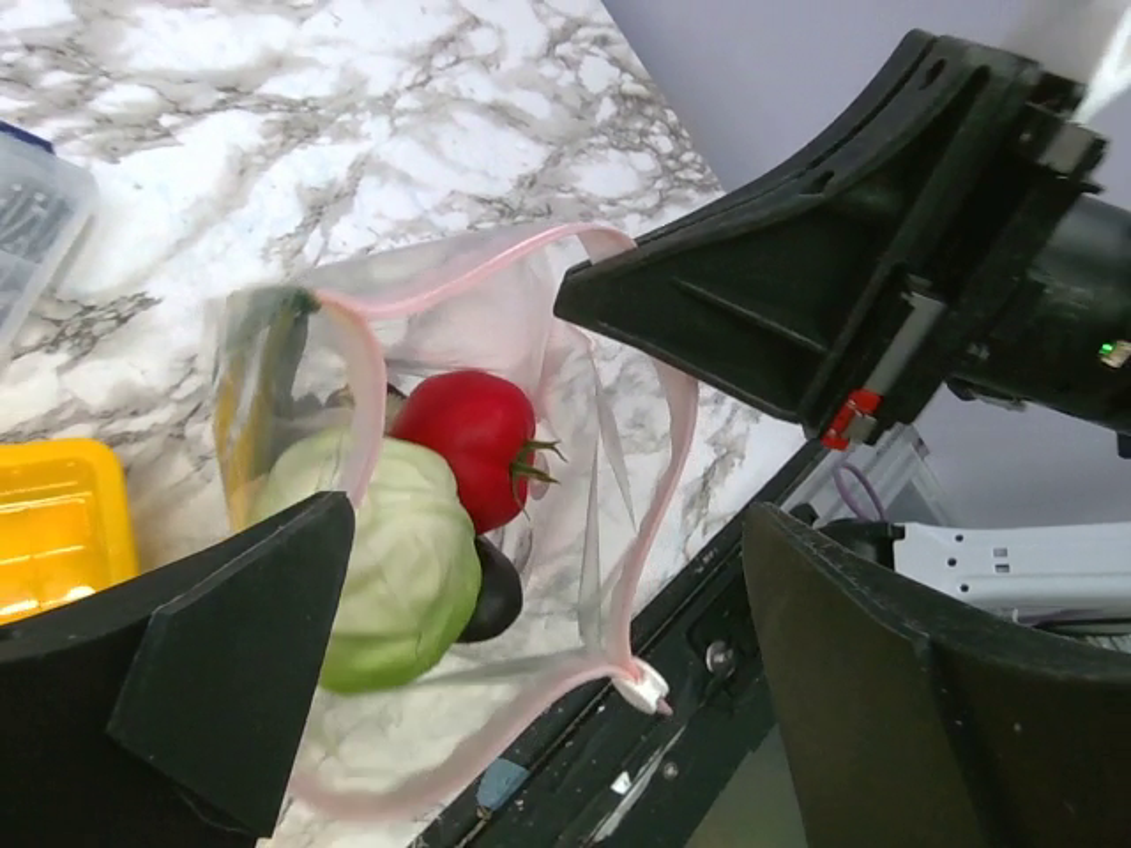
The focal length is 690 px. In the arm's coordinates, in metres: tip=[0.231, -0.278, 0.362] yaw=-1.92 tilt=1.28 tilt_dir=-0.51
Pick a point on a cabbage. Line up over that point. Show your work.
Cabbage: pixel (414, 575)
Where the gripper would land: (414, 579)
Gap right in the picture ≈ 0.000 m
Gap up in the picture ≈ 0.001 m
Picture right, in the arm's axes = (cos(yaw), sin(yaw)) = (cos(-1.92), sin(-1.92)) = (-0.342, -0.940)
Picture up, in the arm's axes = (-sin(yaw), cos(yaw)) = (0.940, -0.342)
Move = gap right × picture right + gap up × picture up = 0.000 × (-0.342, -0.940) + 0.001 × (0.940, -0.342) = (0.001, 0.000) m
New position = tip + move = (0.231, -0.278) + (0.001, 0.000) = (0.232, -0.278) m
Distance to move = √(0.001² + 0.000²) = 0.001 m
Lined up before the move (within 0.02 m)? 0.001 < 0.02, so yes
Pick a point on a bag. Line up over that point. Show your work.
Bag: pixel (394, 764)
Where the gripper would land: (414, 579)
Gap right in the picture ≈ 0.070 m (measured in the arm's xy plane; from this camera angle, the point appears left of the landing spot)
Gap up in the picture ≈ -0.076 m
Picture right, in the arm's axes = (cos(yaw), sin(yaw)) = (cos(-1.92), sin(-1.92)) = (-0.342, -0.940)
Picture up, in the arm's axes = (-sin(yaw), cos(yaw)) = (0.940, -0.342)
Move = gap right × picture right + gap up × picture up = 0.070 × (-0.342, -0.940) + (-0.076) × (0.940, -0.342) = (-0.095, -0.040) m
New position = tip + move = (0.231, -0.278) + (-0.095, -0.040) = (0.136, -0.318) m
Distance to move = √((-0.095)² + (-0.040)²) = 0.103 m
Lined up before the move (within 0.02 m)? 0.103 ≥ 0.02, so no
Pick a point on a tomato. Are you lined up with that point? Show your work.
Tomato: pixel (469, 416)
Where the gripper would land: (414, 579)
Gap right in the picture ≈ 0.030 m
Gap up in the picture ≈ 0.078 m
Picture right, in the arm's axes = (cos(yaw), sin(yaw)) = (cos(-1.92), sin(-1.92)) = (-0.342, -0.940)
Picture up, in the arm's axes = (-sin(yaw), cos(yaw)) = (0.940, -0.342)
Move = gap right × picture right + gap up × picture up = 0.030 × (-0.342, -0.940) + 0.078 × (0.940, -0.342) = (0.063, -0.055) m
New position = tip + move = (0.231, -0.278) + (0.063, -0.055) = (0.294, -0.333) m
Distance to move = √(0.063² + (-0.055)²) = 0.084 m
Lined up (within 0.02 m)? 0.084 ≥ 0.02, so no
